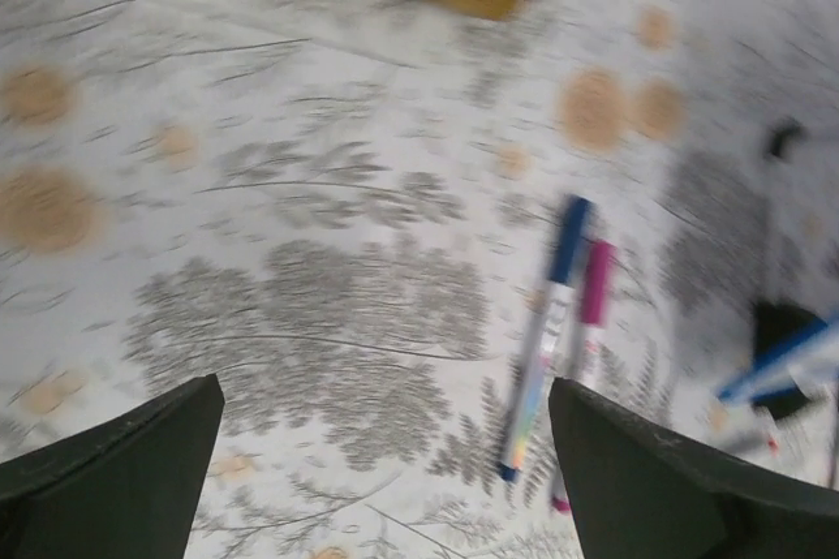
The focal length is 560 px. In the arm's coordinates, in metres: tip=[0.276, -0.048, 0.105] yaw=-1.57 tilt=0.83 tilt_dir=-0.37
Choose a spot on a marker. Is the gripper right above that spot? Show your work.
Marker: at (547, 325)
Going straight down, the gripper lands at: (303, 339)
Offset right in the picture ≈ 0.118 m
Offset up in the picture ≈ 0.002 m
Picture right, in the arm's axes = (cos(yaw), sin(yaw)) = (cos(-1.57), sin(-1.57)) = (0.001, -1.000)
Picture up, in the arm's axes = (-sin(yaw), cos(yaw)) = (1.000, 0.001)
Move = offset right * picture right + offset up * picture up = 0.118 * (0.001, -1.000) + 0.002 * (1.000, 0.001) = (0.002, -0.118) m
New position = tip + move = (0.276, -0.048) + (0.002, -0.118) = (0.278, -0.166) m
Length of the move = sqrt(0.002^2 + (-0.118)^2) = 0.118 m
Lined up (within 0.02 m)? 0.118 >= 0.02, so no
